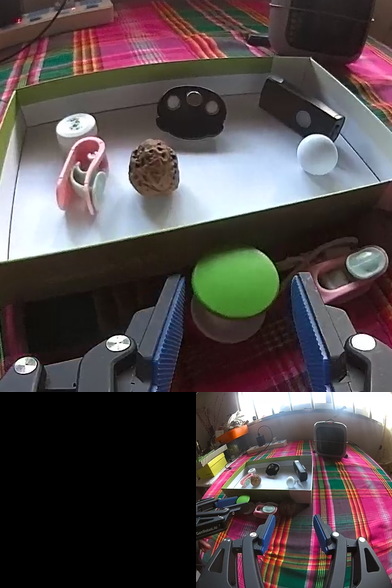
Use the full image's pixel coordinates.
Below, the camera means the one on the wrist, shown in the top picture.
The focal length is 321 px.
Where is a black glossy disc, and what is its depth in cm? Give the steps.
Pixel: (190, 111)
Edges: (156, 113), (226, 113)
Size in pixels = 226 - 156 = 70 px
Physical size ≈ 4.7 cm
Depth = focal length · physical size / size in pixels = 321 · 4.7 / 70 = 21.6 cm
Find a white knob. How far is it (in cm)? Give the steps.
Pixel: (316, 154)
Edges: (317, 133), (317, 176)
Size in pixels = 176 - 133 = 43 px
Physical size ≈ 2.7 cm
Depth = focal length · physical size / size in pixels = 321 · 2.7 / 43 = 20.2 cm
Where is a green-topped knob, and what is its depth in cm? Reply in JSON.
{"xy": [233, 280], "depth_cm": 11.8}
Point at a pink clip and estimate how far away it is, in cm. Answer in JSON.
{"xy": [82, 179], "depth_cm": 16.3}
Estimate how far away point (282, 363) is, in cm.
12.6
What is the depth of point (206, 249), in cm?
14.1
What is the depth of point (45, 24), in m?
0.321
